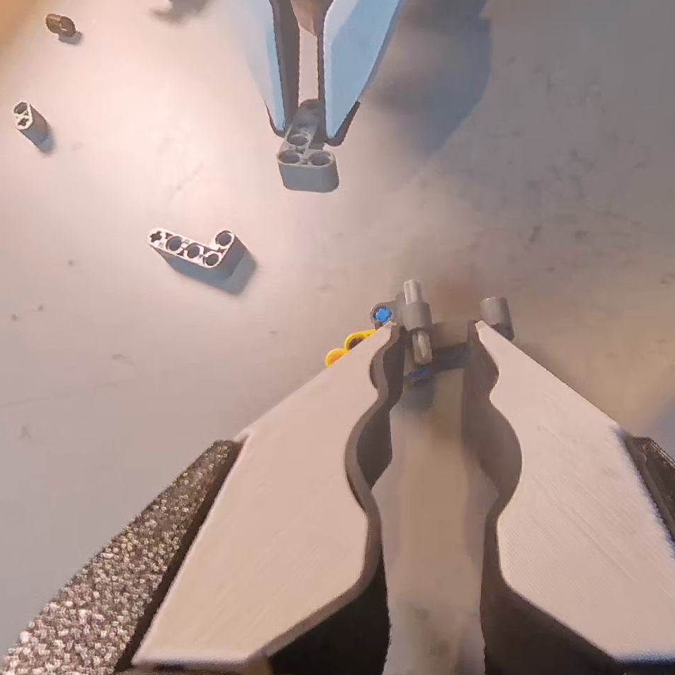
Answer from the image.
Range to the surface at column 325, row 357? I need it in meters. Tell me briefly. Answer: Somewhere near 0.183m.
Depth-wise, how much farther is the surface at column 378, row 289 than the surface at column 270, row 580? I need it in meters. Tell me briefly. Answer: That's about 0.114m.
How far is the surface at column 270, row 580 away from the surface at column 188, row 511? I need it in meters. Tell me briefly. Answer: Straight line: 0.019m.
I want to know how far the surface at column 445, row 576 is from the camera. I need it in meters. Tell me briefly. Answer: Roughly 0.143m.
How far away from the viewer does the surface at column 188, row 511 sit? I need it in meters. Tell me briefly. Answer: That's 0.086m.
